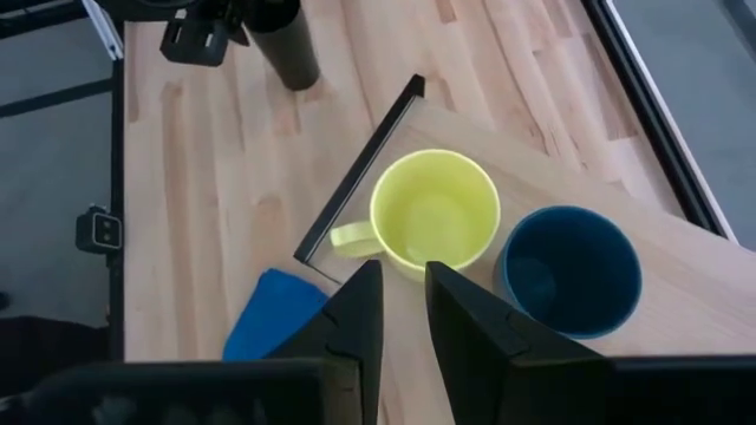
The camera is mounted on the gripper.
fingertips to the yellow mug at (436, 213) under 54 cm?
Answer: yes
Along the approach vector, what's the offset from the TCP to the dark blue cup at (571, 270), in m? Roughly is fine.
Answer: 0.16 m
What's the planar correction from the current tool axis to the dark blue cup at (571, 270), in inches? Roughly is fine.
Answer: right: 5 in, down: 3 in
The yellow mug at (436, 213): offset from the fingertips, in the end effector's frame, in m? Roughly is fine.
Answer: right: 0.04 m, down: 0.06 m, forward: 0.22 m
